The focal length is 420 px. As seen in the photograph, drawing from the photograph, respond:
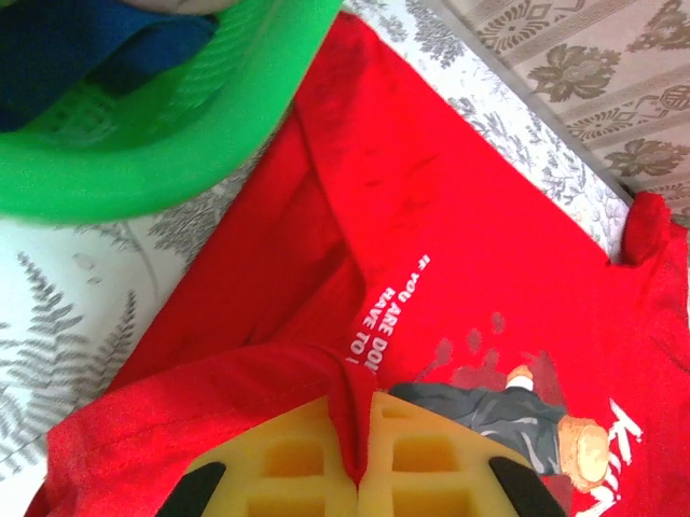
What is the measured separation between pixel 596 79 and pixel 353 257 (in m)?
0.288

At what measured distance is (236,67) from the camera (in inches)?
5.10

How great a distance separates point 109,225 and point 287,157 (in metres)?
0.093

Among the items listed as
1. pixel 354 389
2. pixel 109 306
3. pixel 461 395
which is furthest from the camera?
pixel 461 395

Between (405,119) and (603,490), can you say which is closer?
(405,119)

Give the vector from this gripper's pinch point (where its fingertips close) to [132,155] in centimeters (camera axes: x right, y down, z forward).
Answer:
(-5.7, -6.1, 1.3)

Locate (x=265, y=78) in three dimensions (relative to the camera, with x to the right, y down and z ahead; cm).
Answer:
(-2.5, -5.4, 12.5)

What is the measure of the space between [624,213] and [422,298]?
0.994ft

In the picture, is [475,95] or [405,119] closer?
[405,119]

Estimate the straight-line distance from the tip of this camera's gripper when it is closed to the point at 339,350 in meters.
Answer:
0.150

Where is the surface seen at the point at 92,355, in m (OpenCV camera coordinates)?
(-0.111, 0.042, 0.179)

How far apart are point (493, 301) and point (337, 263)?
0.463 feet

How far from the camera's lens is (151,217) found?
19.5 cm

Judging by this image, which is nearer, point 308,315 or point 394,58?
point 308,315

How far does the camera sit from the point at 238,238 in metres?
0.215

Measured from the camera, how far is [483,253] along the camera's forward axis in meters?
0.313

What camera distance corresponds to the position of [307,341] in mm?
228

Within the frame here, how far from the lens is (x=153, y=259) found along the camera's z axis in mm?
195

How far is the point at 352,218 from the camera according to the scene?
0.246 metres

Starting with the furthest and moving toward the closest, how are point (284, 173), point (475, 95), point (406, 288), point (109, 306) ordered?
point (475, 95), point (406, 288), point (284, 173), point (109, 306)

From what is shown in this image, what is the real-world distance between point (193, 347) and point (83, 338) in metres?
0.046

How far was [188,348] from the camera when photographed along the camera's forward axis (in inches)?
7.82

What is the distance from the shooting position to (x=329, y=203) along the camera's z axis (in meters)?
0.239

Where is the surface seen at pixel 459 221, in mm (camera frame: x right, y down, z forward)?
(79, -27, 298)

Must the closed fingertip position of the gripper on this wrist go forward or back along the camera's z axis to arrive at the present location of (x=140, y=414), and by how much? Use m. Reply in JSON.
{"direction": "forward", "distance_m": 0.035}

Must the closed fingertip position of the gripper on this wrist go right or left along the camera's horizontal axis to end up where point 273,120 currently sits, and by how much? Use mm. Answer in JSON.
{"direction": "left", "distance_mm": 25}

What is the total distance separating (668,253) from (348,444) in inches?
21.89
